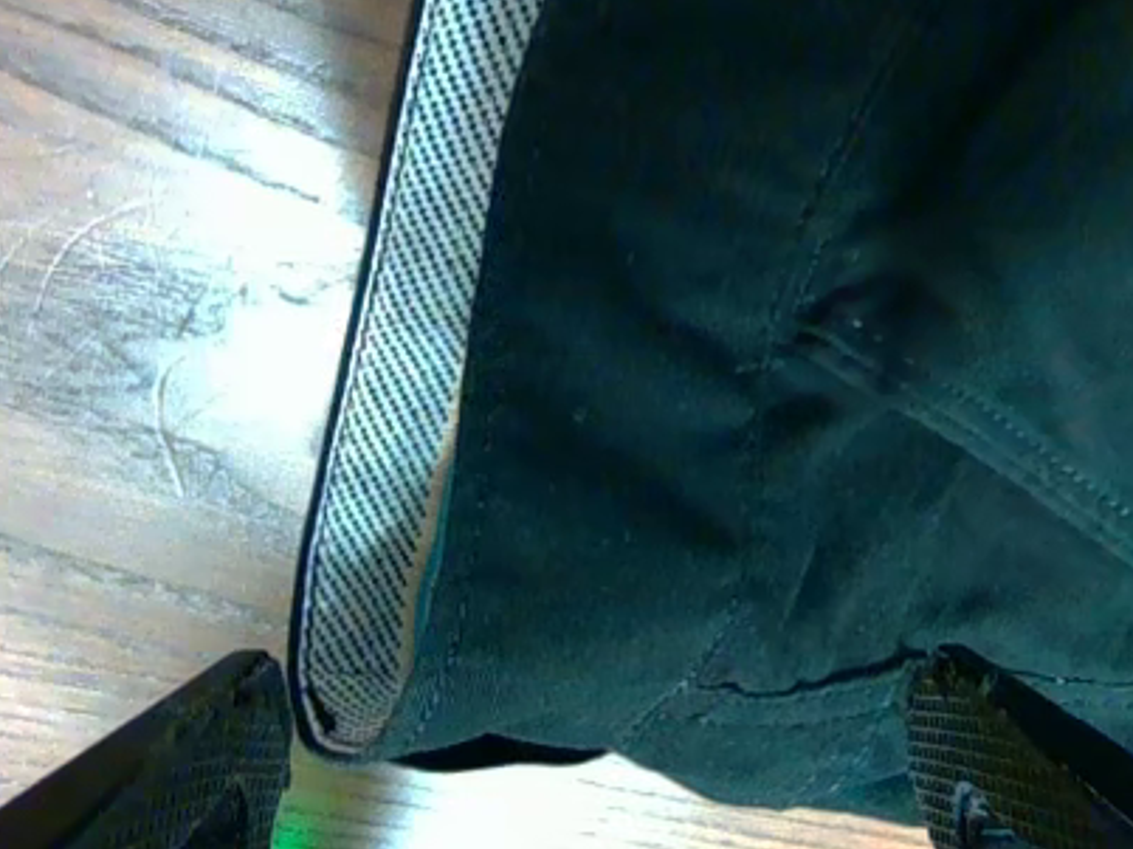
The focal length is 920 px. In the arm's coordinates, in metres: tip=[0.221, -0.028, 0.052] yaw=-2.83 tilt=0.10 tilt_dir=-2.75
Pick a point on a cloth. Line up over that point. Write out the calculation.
Cloth: pixel (985, 322)
Spot straight below the gripper: (559, 406)
Error right in the picture ≈ 0.066 m
Error up in the picture ≈ 0.018 m
Picture right, in the arm's axes = (cos(yaw), sin(yaw)) = (cos(-2.83), sin(-2.83)) = (-0.952, -0.307)
Picture up, in the arm's axes = (-sin(yaw), cos(yaw)) = (0.307, -0.952)
Move = error right × picture right + error up × picture up = 0.066 × (-0.952, -0.307) + 0.018 × (0.307, -0.952) = (-0.057, -0.037) m
Target = tip + move = (0.221, -0.028) + (-0.057, -0.037) = (0.164, -0.065) m
Length of the move = √((-0.057)² + (-0.037)²) = 0.068 m
Lined up to begin with (within 0.02 m)? 0.068 ≥ 0.02, so no
